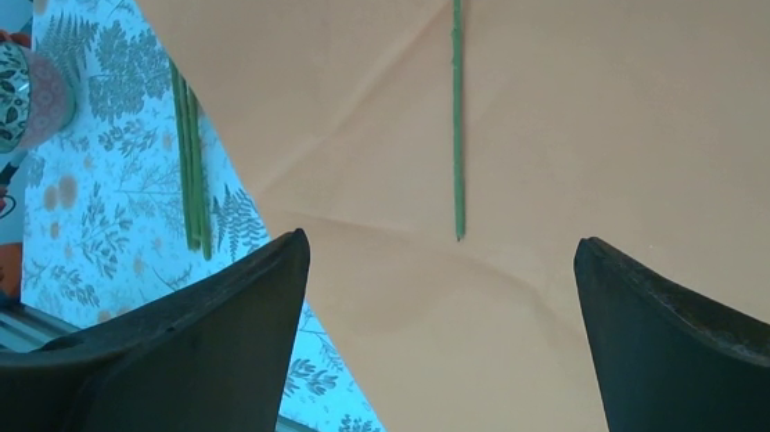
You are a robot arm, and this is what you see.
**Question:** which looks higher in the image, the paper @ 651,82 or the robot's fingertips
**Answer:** The paper @ 651,82.

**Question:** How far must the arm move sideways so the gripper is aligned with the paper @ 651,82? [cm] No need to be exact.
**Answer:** Right 11 cm.

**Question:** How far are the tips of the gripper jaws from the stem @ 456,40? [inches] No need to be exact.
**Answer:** 9 in.

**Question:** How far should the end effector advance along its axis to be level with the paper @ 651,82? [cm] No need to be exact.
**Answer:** 15 cm.

